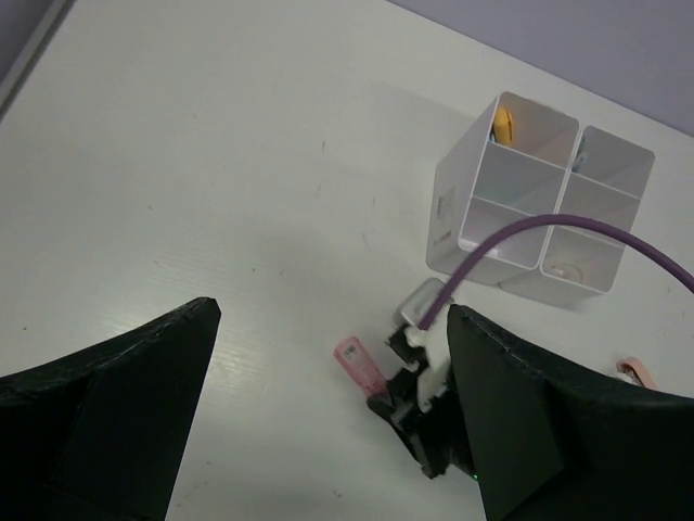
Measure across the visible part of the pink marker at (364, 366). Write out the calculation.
Real size ≈ 2.7 cm
Edges: (351, 376), (372, 360)
Size in the image = √((372 - 351)² + (376 - 360)²) = 26 px
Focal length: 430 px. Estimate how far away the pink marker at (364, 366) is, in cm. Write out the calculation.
Depth = focal length · real size / size in the image = 430 · 2.7 / 26 = 44.7 cm
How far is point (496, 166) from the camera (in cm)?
43.8
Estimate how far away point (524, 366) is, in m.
0.087
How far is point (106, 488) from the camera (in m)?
0.084
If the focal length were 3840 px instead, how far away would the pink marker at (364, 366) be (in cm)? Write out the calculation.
Depth = focal length · real size / size in the image = 3840 · 2.7 / 26 = 398.8 cm
